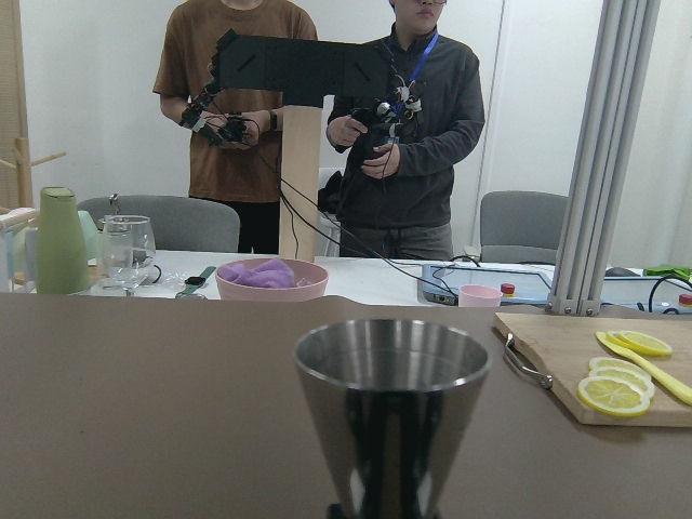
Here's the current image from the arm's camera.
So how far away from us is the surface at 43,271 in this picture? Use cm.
Its depth is about 71.8 centimeters.
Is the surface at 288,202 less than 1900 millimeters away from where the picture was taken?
Yes
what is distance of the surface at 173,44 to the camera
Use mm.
1557 millimeters, roughly.
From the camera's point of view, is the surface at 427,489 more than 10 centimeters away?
Yes
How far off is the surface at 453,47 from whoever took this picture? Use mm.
About 1513 millimeters from the camera.
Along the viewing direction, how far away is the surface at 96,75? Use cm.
Roughly 230.9 centimeters from the viewpoint.
